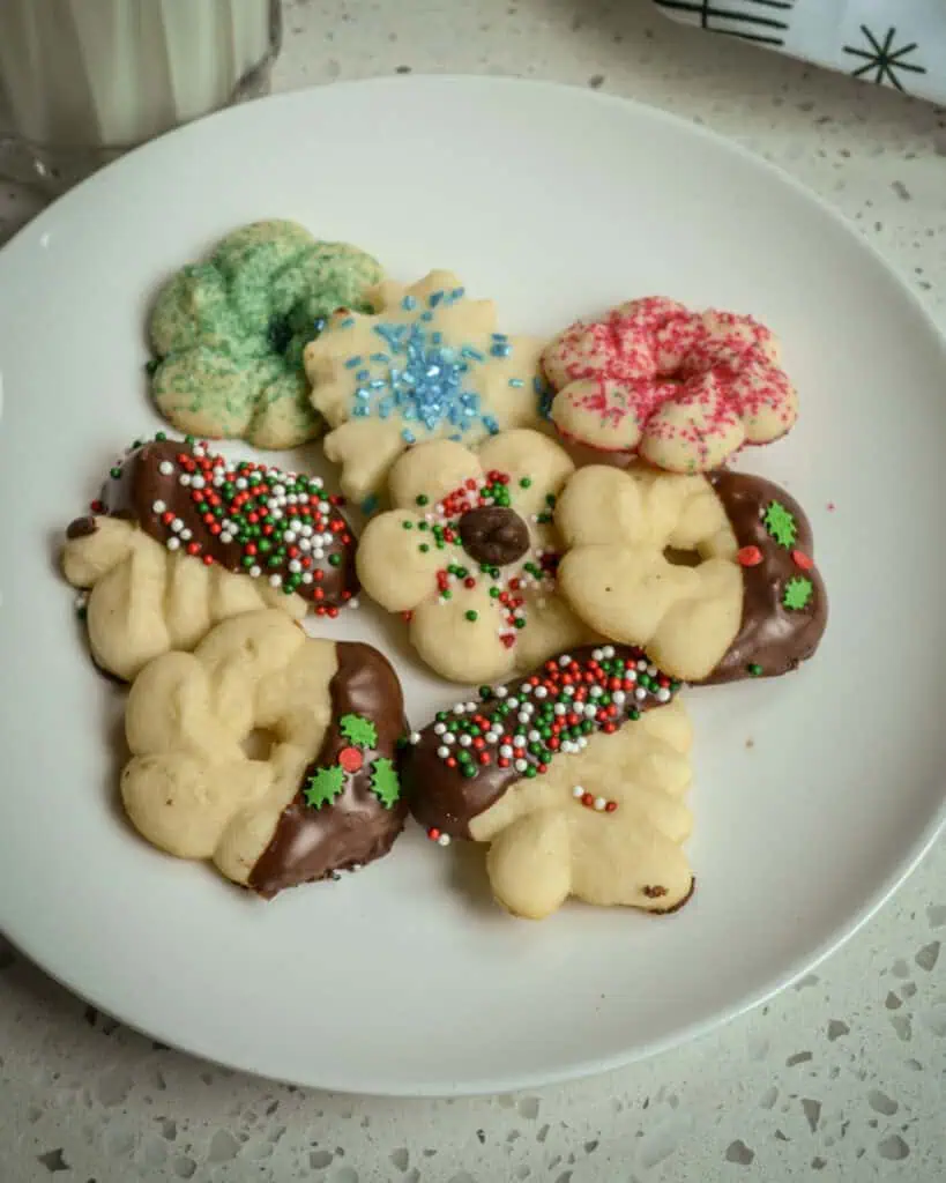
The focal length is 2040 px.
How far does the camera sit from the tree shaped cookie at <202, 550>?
about 0.33 m

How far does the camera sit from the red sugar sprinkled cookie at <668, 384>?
about 0.35 m

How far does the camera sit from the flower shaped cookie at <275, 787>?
about 0.31 m

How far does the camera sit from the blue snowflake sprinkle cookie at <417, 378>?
about 0.35 m

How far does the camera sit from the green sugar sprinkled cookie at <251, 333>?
about 0.35 m

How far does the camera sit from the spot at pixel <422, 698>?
about 0.33 m

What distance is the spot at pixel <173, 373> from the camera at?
about 0.35 m

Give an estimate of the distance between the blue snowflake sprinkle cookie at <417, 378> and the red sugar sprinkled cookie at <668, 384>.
about 0.04 m

